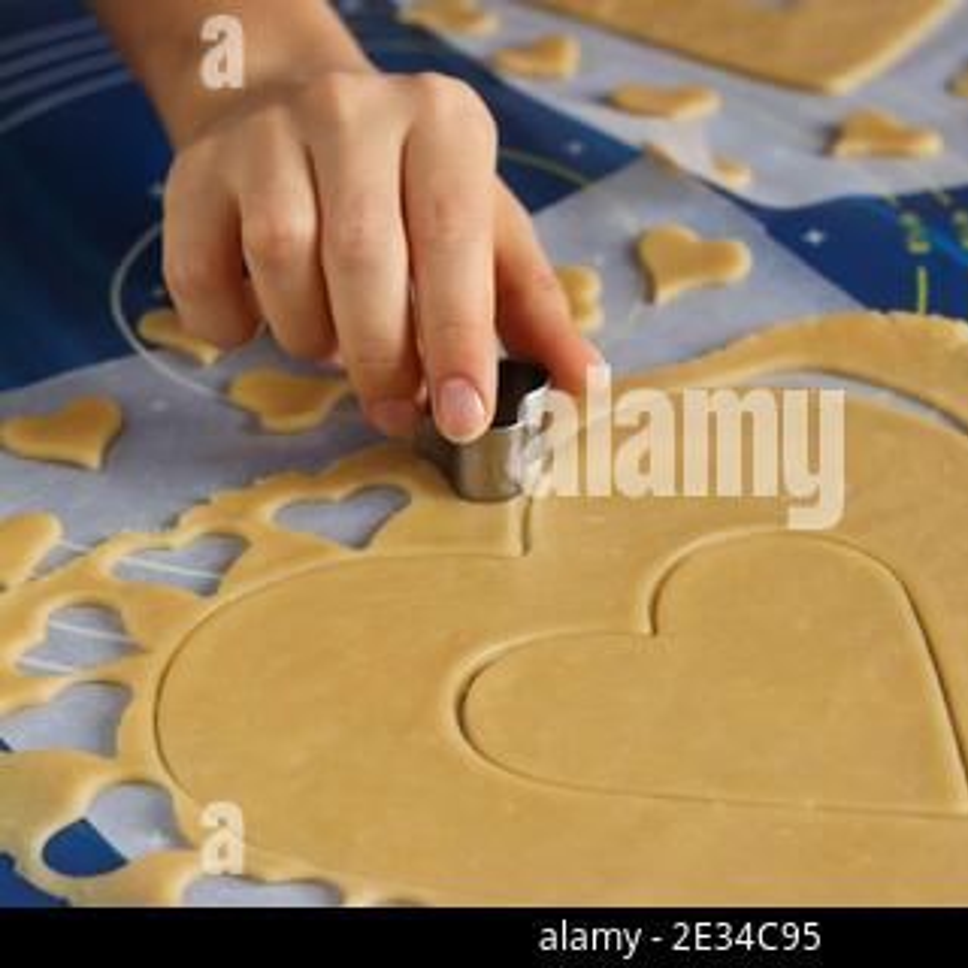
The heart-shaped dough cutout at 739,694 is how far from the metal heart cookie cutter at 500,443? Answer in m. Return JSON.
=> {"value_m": 0.083}
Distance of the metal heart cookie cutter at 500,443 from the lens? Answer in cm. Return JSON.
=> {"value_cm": 67.5}
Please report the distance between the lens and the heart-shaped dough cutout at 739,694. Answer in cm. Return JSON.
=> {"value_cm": 62.8}
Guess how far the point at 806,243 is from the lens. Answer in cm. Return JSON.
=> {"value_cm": 76.6}
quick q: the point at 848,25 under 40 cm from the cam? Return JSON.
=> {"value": false}
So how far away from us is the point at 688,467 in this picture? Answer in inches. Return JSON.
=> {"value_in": 27.1}
